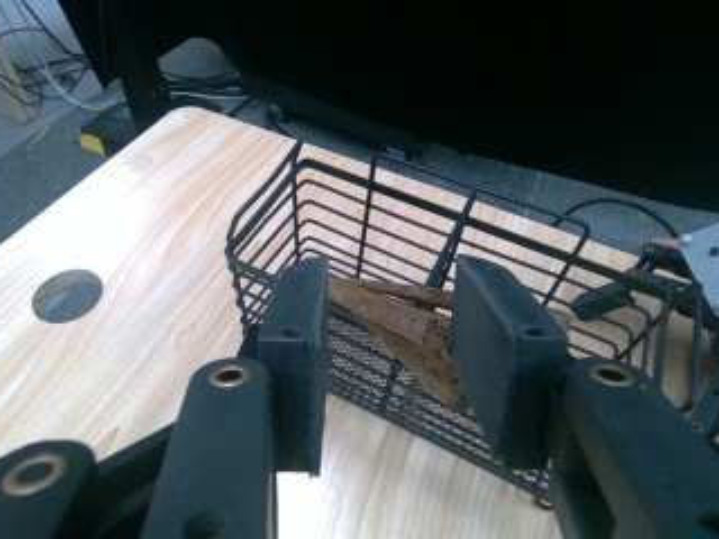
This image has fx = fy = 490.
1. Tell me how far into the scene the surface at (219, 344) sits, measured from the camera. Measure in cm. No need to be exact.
About 34 cm from the camera.
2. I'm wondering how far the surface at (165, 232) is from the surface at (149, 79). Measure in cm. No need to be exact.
That's roughly 113 cm.
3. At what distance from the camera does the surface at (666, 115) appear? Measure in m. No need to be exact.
It's roughly 0.94 m from the lens.
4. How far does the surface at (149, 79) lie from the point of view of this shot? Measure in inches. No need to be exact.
The camera is 52 in from the surface at (149, 79).
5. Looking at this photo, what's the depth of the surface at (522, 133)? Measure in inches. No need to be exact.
I'd estimate 43 in.
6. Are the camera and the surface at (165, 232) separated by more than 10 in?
yep
